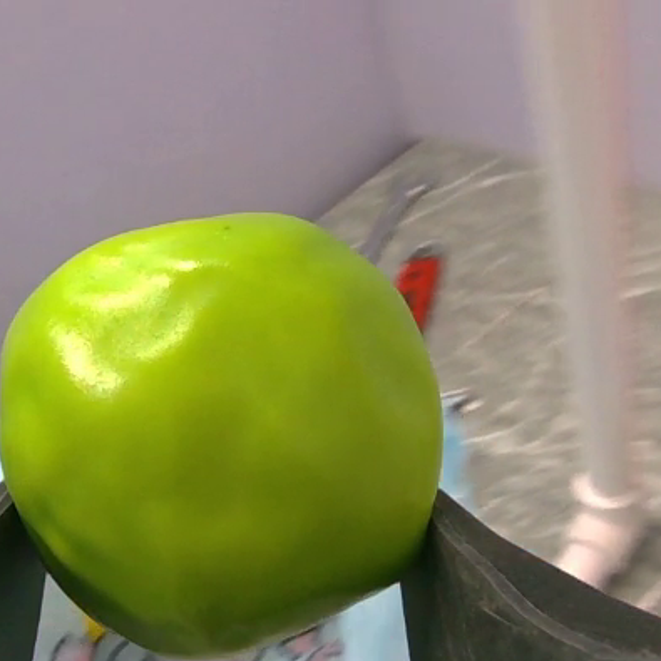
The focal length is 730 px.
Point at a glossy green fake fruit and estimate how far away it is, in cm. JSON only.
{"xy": [220, 427], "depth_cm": 9.8}
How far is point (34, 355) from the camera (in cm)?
10.5
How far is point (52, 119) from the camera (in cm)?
64.7
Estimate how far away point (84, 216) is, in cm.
70.1
